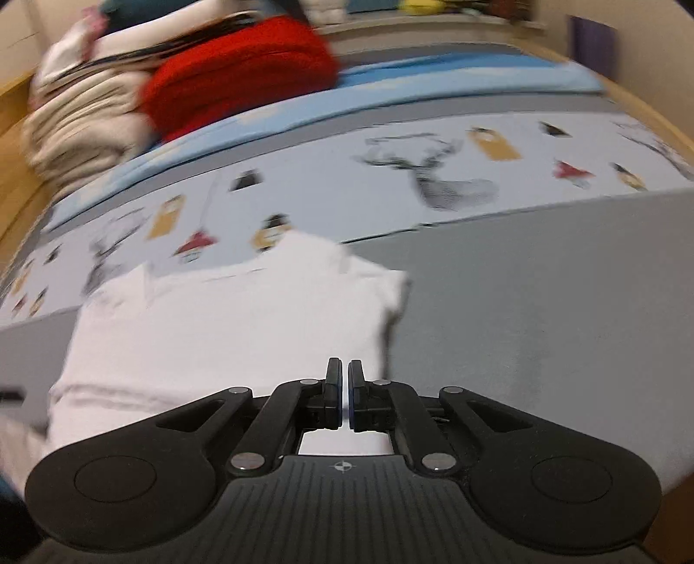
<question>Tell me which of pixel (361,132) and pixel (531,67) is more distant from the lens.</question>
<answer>Pixel (531,67)</answer>
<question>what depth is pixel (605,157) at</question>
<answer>16.5 inches</answer>
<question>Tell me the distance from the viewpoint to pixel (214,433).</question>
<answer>2.6 inches</answer>
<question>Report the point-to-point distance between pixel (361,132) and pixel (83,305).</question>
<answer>24.5 inches</answer>
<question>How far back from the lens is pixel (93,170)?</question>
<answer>31.5 inches</answer>
